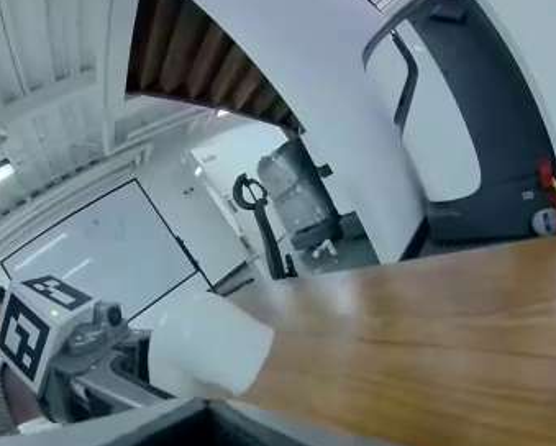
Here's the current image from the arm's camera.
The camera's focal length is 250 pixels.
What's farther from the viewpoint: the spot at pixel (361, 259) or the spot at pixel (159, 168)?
The spot at pixel (159, 168)
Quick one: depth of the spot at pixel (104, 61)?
1.55 m
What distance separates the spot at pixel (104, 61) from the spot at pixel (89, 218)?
1.30 m
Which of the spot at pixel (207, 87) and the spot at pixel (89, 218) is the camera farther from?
The spot at pixel (207, 87)
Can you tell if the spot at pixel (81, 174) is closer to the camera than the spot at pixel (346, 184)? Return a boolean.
False
